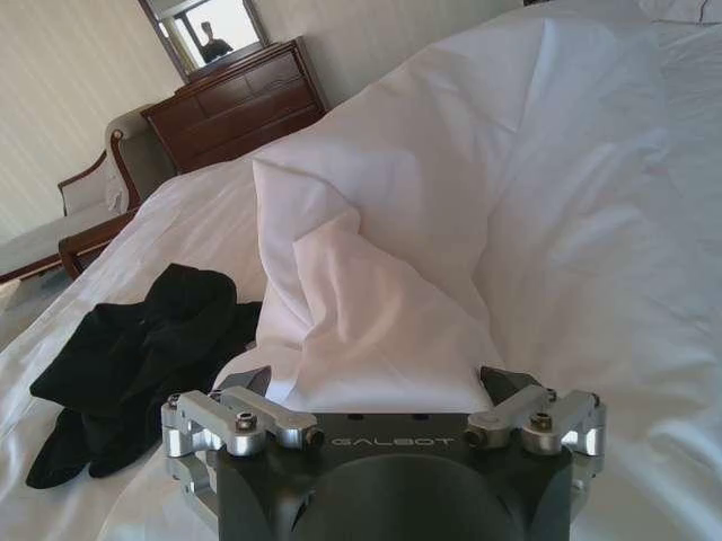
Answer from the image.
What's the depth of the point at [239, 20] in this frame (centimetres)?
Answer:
303.6 centimetres
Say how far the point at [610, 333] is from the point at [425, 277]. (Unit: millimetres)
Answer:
136 millimetres
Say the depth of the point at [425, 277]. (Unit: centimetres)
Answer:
32.2 centimetres
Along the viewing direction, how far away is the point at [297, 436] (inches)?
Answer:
5.1 inches
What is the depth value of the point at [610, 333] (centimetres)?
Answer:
31.1 centimetres
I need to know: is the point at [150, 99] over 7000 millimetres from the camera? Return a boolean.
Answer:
false
